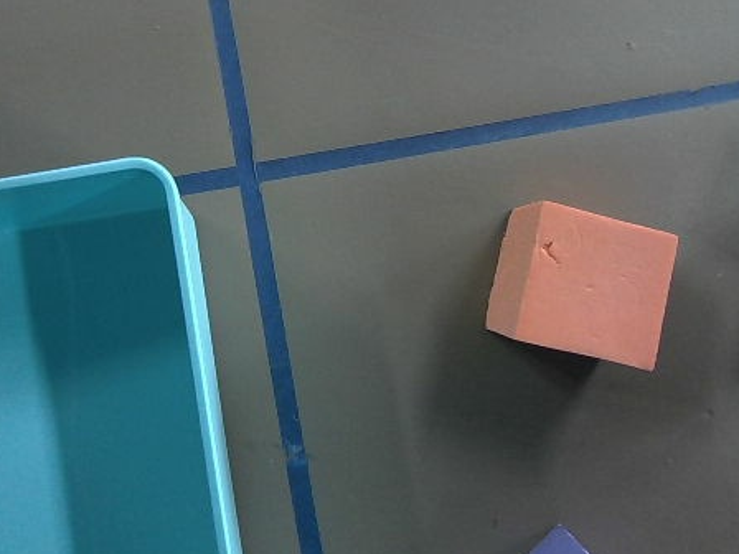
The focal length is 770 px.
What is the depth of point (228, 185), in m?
0.373
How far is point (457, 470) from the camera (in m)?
0.372
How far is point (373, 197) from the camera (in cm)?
38.0
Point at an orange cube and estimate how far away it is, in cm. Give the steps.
Position in the image: (584, 276)
Endpoints: (499, 263), (665, 301)
Apparent size = sqrt((665 - 499)^2 + (301 - 263)^2) = 170 px
Actual size: about 7.6 cm
Depth = focal length * actual size / apparent size = 770 * 7.6 / 170 = 34.4 cm
